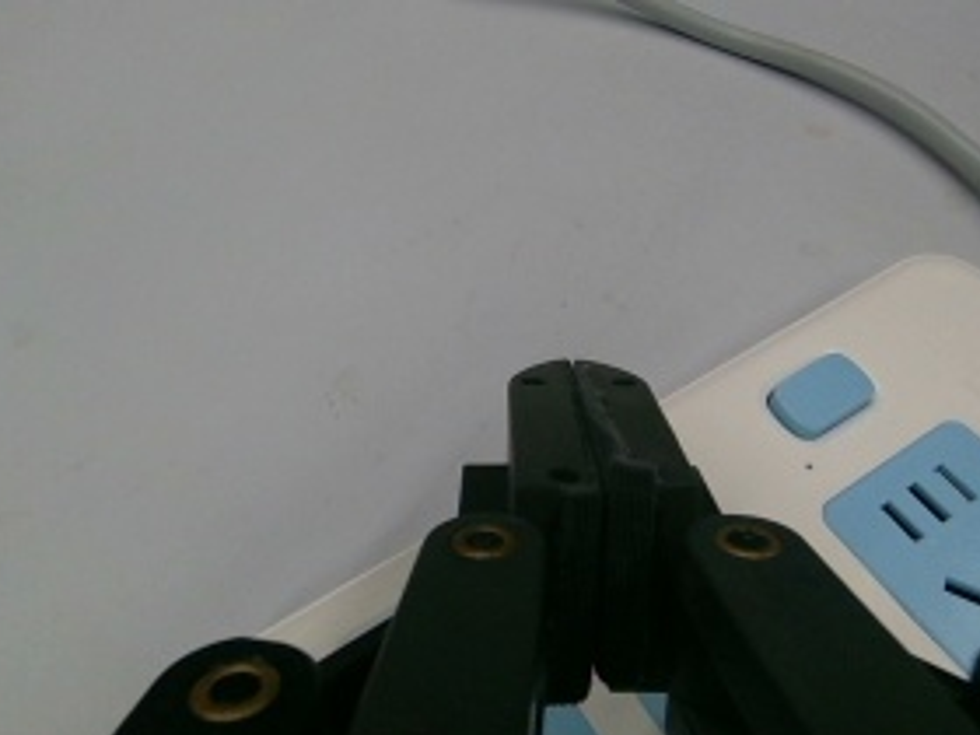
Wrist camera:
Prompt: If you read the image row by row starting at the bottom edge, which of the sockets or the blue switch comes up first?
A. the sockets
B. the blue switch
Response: A

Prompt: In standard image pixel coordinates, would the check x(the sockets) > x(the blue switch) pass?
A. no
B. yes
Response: B

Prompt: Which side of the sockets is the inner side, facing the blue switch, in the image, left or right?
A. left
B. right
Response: A

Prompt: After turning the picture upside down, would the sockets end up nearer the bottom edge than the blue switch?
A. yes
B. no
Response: B

